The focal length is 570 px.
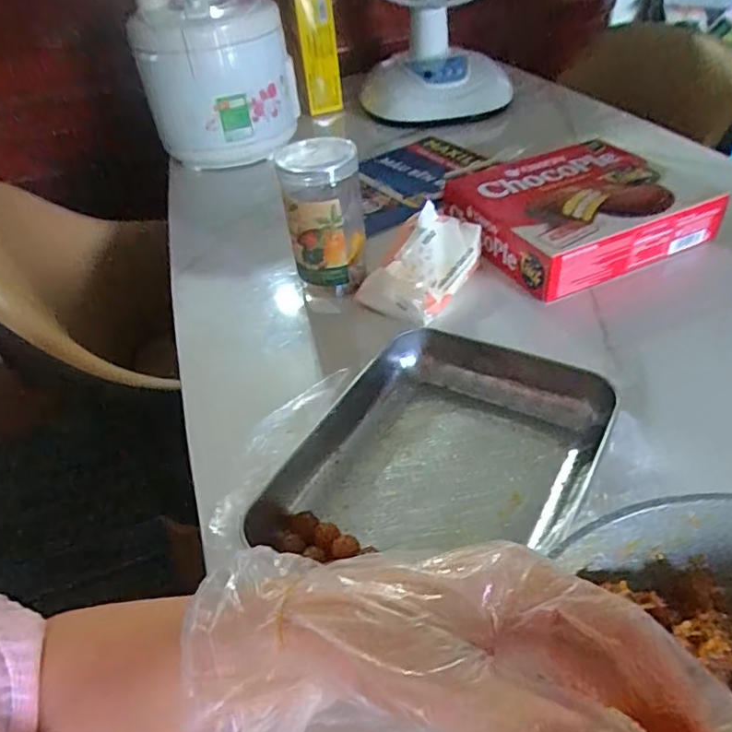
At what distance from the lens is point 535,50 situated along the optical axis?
155.0 cm

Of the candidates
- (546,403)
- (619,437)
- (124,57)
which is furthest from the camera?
(124,57)

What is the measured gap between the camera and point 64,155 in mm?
1141

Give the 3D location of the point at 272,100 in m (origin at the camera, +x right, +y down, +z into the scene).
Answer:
(-0.150, -0.426, 0.922)

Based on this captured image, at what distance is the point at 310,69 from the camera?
3.451 ft

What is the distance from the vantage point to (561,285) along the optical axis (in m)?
0.600

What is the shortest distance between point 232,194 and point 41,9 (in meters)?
0.365

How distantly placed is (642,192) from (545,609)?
0.586m

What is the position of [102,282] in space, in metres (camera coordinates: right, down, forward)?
(-0.460, -0.146, 1.002)

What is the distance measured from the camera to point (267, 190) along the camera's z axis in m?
1.007

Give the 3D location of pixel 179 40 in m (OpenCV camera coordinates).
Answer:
(-0.271, -0.473, 0.839)

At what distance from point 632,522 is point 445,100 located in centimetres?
88.4

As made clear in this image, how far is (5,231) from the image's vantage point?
0.912m

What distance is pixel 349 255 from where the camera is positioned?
638 mm

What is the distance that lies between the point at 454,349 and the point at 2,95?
102.4 cm

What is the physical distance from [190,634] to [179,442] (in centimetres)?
46.4

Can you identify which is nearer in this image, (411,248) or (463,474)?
(463,474)

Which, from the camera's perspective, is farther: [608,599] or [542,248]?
[542,248]

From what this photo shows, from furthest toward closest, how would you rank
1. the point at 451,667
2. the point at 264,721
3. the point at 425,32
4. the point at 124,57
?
1. the point at 425,32
2. the point at 124,57
3. the point at 264,721
4. the point at 451,667

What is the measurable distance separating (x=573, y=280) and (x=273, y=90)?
59.6 cm

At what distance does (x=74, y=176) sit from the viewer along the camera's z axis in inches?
46.10

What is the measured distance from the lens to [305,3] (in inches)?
41.55
